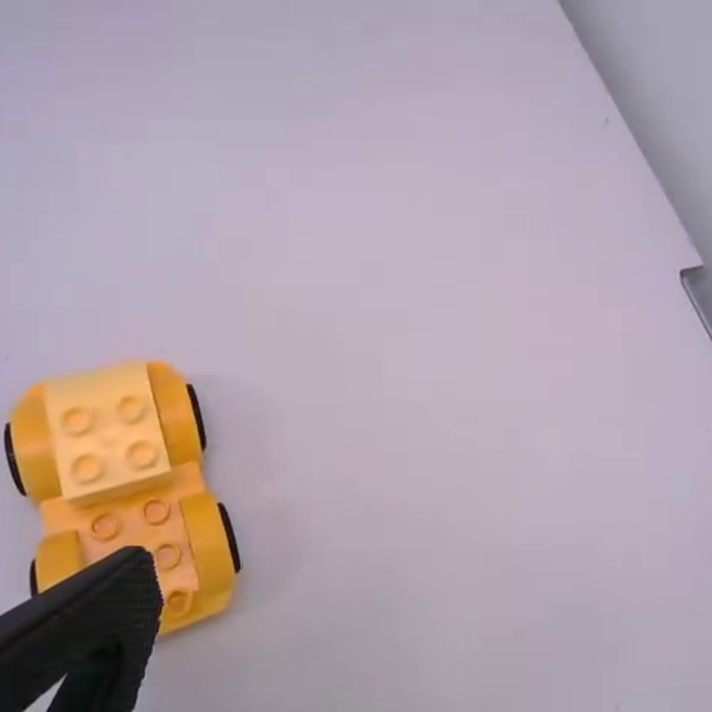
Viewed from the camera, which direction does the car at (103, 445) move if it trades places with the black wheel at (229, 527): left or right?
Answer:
Right.
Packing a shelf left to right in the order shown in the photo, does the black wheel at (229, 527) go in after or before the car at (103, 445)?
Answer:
After.
